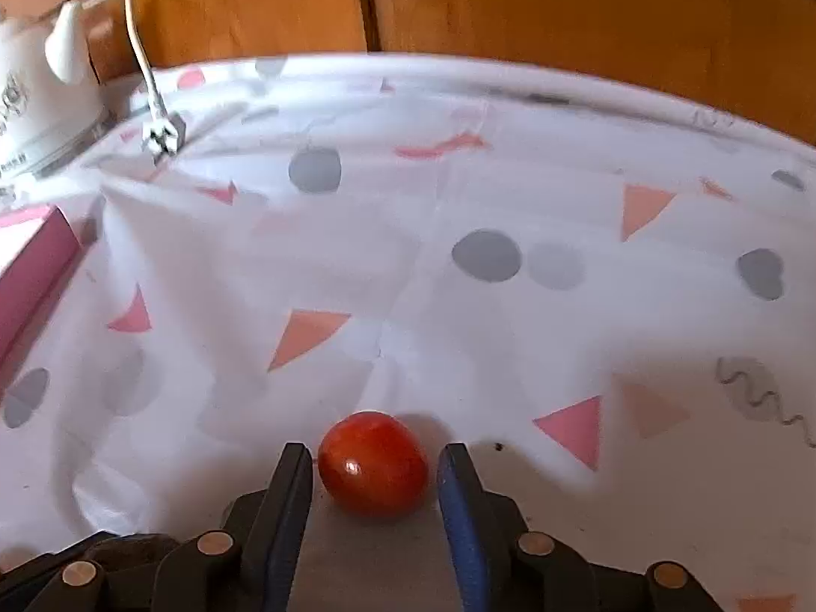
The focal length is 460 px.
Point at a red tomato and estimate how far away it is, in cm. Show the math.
Pixel: (373, 467)
Edge pixels: (346, 418), (399, 515)
Apparent size = sqrt((399 - 346)^2 + (515 - 418)^2) = 111 px
Real size: about 3.0 cm
Depth = focal length * real size / apparent size = 460 * 3.0 / 111 = 12.4 cm
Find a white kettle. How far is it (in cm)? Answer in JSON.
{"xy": [28, 99], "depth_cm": 28.9}
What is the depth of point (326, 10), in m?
0.312
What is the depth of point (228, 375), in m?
0.160
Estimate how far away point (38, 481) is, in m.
0.131
